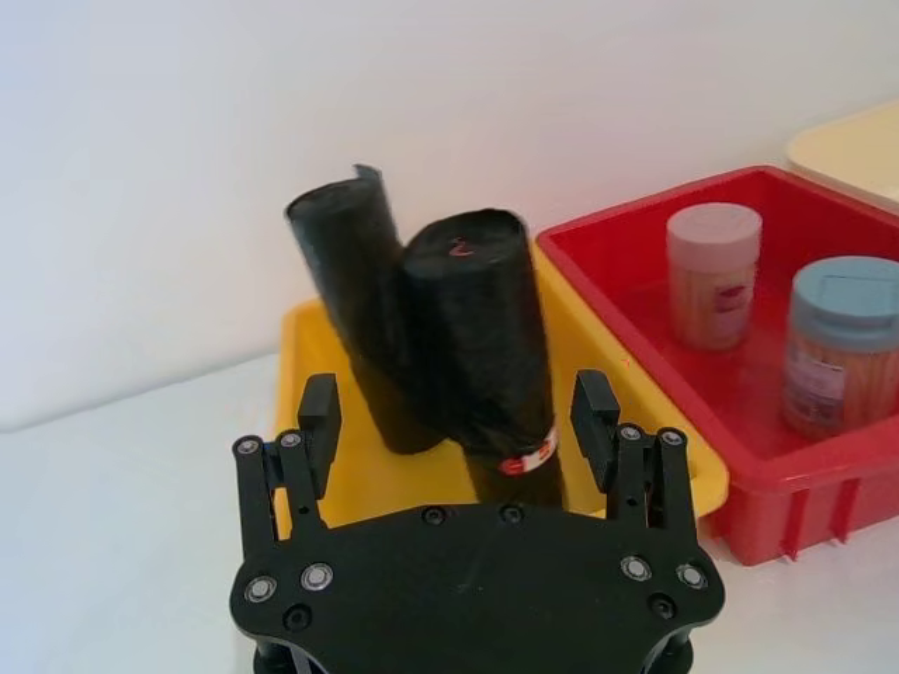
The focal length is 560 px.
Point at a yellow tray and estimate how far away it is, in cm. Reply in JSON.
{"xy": [372, 483], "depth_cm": 31.9}
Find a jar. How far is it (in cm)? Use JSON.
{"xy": [712, 238], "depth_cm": 30.4}
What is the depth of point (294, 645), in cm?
9.3
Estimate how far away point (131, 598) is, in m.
0.288
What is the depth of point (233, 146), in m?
0.378
